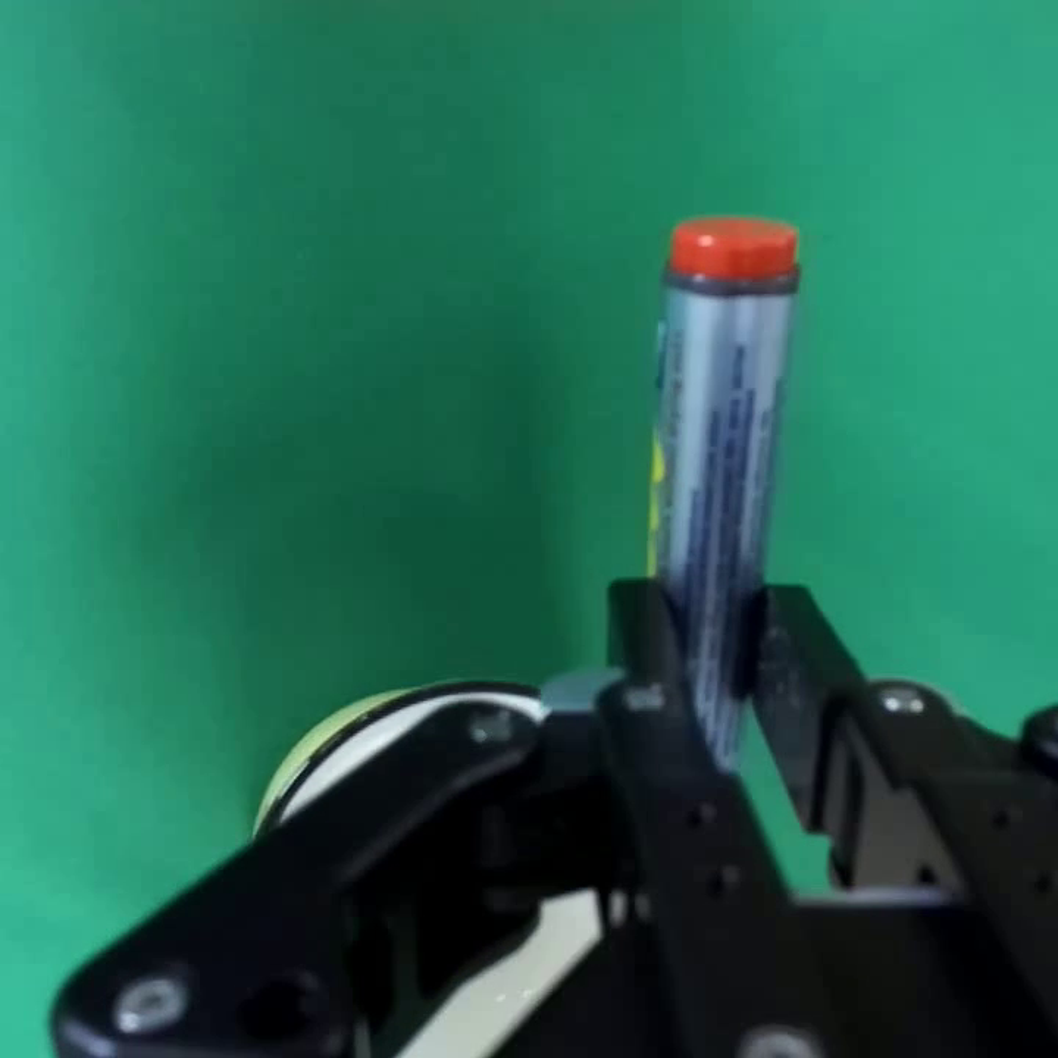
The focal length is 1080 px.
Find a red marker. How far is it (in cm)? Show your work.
Pixel: (731, 397)
Edges: (653, 483), (769, 497)
Apparent size = √((769 - 653)² + (497 - 483)²) = 117 px
True size ≈ 1.7 cm
Depth = focal length × true size / apparent size = 1080 × 1.7 / 117 = 15.7 cm
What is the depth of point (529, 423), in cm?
31.9
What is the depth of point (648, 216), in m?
0.34
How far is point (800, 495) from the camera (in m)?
0.34
